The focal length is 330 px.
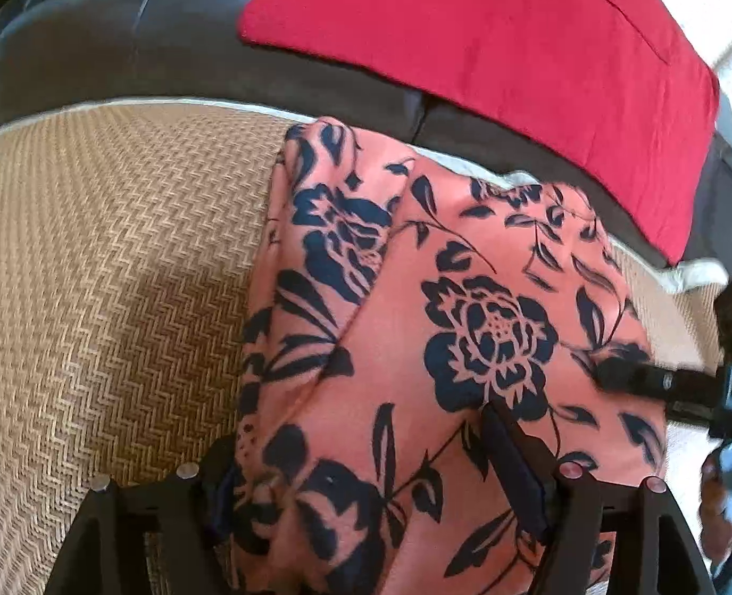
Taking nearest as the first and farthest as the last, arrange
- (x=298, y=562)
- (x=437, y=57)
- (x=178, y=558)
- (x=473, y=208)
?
(x=178, y=558), (x=298, y=562), (x=473, y=208), (x=437, y=57)

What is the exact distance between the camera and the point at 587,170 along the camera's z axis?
38.5cm

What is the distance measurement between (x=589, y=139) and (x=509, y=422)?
0.48 metres

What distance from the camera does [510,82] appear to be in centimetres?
32.6

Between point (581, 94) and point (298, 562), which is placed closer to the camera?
point (298, 562)

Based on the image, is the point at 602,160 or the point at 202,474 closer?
the point at 202,474

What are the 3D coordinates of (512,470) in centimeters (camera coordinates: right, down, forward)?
(4.1, 4.8, 7.6)

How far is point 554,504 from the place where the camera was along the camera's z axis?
5.9cm

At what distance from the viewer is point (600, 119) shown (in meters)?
0.34

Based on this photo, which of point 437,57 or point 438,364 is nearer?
point 438,364

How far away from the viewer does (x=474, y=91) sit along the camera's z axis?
338 mm

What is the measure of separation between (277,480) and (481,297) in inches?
3.79

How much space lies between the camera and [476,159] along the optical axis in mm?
402

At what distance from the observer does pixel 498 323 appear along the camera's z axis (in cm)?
11.9

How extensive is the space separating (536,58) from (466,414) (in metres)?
0.45

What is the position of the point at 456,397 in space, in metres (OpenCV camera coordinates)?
(0.030, 0.033, 0.102)

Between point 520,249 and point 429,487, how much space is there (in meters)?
0.11

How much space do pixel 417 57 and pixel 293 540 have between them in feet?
1.42

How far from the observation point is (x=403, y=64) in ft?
1.03

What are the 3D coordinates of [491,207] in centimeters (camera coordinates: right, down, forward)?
(6.1, -4.4, 14.8)

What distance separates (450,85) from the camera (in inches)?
13.14

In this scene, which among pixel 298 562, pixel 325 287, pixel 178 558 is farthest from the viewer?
pixel 325 287

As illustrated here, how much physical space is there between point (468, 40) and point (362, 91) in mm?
152
